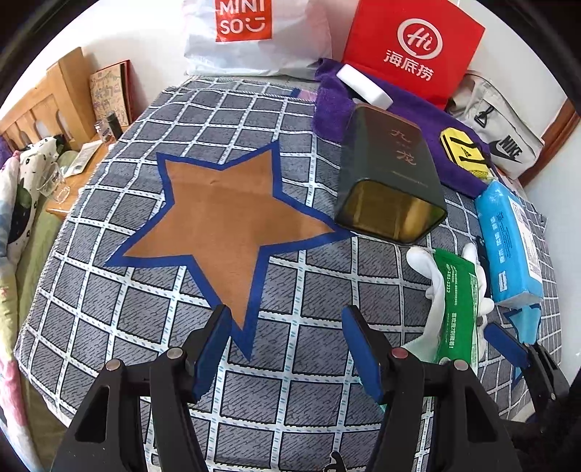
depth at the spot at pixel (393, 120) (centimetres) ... 17.0
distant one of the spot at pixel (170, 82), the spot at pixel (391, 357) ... spot at pixel (170, 82)
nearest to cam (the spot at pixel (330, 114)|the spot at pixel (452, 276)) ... spot at pixel (452, 276)
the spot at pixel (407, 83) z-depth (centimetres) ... 27.9
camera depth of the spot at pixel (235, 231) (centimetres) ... 16.6
